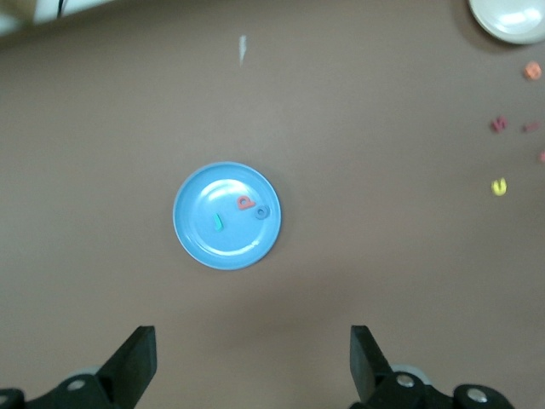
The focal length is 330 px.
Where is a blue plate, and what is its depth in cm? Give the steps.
Location: (204, 247)
Edge pixels: (173, 216), (281, 216)
Apparent size = 281 - 173 = 108 px
Real size ≈ 19.9 cm
Depth = focal length · real size / apparent size = 330 · 19.9 / 108 = 60.8 cm
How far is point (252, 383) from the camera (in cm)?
64.9
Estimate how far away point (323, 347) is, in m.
0.65
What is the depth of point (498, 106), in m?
0.64
